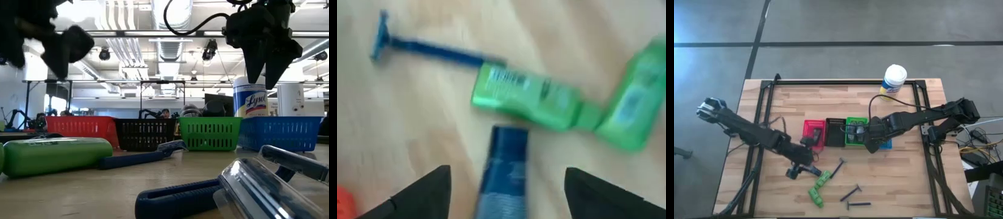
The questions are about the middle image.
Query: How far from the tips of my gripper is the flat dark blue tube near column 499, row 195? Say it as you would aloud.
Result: Eight centimetres
